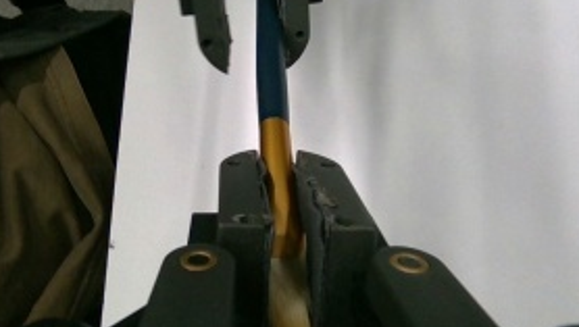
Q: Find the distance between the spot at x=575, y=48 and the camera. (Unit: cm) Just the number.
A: 22.0
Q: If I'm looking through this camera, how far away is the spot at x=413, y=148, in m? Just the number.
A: 0.213
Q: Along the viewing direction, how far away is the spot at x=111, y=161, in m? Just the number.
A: 0.331
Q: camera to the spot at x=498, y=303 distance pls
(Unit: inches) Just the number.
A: 7.7
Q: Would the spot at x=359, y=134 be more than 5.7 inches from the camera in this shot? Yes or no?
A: yes
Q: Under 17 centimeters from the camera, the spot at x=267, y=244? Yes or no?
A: yes
